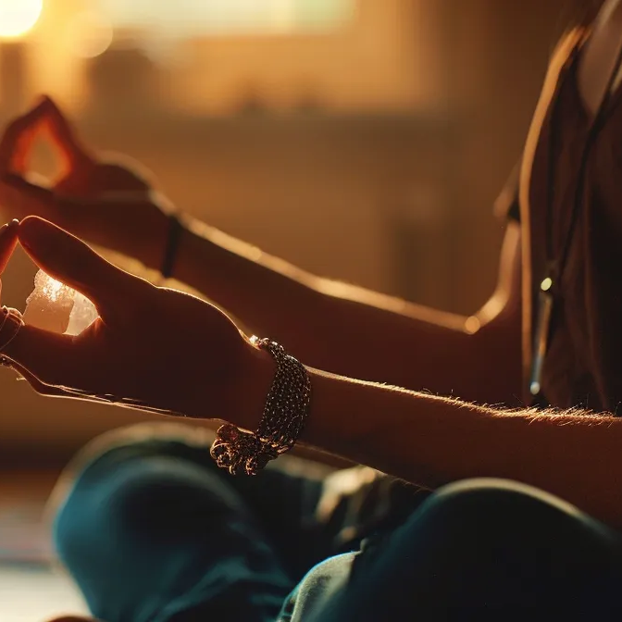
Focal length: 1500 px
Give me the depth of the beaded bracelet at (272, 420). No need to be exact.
about 0.71 m
